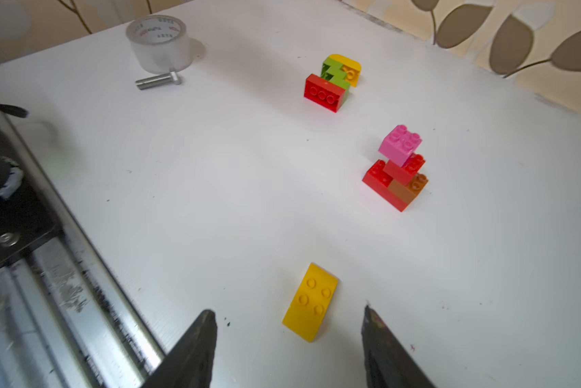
**Fingertips to the yellow brick: how far?**
13.8cm

